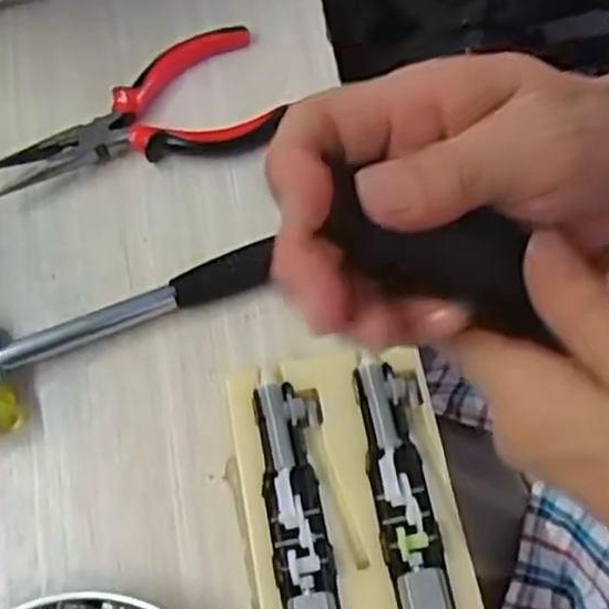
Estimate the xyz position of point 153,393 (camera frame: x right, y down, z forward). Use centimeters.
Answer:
(-7.3, 4.3, 37.5)

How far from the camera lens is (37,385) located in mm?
379

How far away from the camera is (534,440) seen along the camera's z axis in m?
0.231

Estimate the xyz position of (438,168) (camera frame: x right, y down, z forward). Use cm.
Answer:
(3.8, -3.9, 22.1)

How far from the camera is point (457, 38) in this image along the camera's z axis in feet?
1.983

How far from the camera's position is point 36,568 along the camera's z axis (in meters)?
0.339

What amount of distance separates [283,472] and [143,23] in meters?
0.284

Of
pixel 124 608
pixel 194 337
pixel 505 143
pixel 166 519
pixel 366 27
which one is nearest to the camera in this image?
pixel 505 143

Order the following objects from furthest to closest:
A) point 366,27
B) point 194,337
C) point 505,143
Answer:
point 366,27, point 194,337, point 505,143

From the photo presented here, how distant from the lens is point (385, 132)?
0.751 ft

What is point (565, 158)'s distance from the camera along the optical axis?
8.70 inches

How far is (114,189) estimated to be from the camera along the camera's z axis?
0.419 m

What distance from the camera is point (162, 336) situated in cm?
38.2

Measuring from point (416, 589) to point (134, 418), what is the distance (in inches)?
6.16

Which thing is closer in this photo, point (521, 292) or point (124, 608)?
point (521, 292)

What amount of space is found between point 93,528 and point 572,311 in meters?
0.232

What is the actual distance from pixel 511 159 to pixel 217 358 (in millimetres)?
202

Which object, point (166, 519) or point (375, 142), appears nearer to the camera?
point (375, 142)

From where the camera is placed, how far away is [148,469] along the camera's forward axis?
0.359 m

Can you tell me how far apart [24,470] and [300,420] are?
0.133 metres

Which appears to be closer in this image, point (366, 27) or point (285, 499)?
point (285, 499)

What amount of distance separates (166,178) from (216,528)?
0.189m

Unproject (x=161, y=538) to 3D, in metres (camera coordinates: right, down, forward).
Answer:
(-0.064, 0.105, 0.341)
